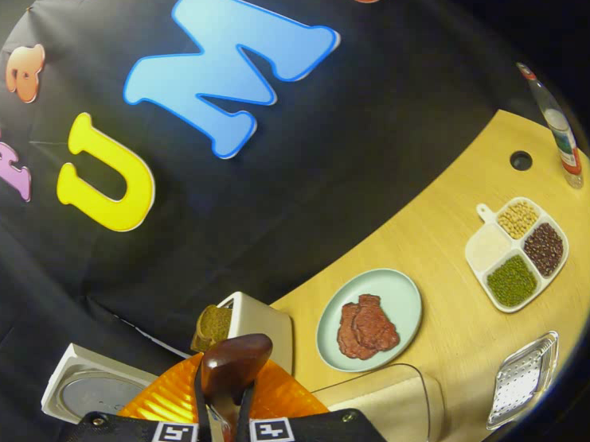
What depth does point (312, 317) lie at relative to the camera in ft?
1.71

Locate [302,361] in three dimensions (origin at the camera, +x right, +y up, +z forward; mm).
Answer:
(34, -316, 448)

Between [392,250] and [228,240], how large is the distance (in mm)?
347

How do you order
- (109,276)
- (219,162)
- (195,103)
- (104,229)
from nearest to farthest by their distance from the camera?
(195,103) < (219,162) < (104,229) < (109,276)

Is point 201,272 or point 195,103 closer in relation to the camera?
point 195,103

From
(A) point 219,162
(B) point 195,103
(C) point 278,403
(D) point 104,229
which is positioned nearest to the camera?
(C) point 278,403

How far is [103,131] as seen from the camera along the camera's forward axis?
39.8 centimetres

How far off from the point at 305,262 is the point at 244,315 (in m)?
0.20

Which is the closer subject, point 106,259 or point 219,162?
point 219,162

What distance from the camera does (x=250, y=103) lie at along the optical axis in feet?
1.26

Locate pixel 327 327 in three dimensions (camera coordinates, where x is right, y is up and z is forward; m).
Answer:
(0.073, -0.223, 0.448)

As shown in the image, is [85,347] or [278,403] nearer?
[278,403]

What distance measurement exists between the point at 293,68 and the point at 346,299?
46.8 cm

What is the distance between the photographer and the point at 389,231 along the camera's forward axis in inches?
20.29

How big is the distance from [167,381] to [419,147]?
0.50 metres

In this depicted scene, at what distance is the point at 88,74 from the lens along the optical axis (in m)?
0.32

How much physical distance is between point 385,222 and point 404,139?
0.691 feet

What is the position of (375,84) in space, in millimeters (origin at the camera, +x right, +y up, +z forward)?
(154, 254, 357)

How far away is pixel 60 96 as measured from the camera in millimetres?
332

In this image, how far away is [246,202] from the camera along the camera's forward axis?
494 mm

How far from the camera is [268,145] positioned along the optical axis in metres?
0.43

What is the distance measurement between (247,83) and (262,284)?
19.79 inches

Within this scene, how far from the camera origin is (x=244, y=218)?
0.51 meters
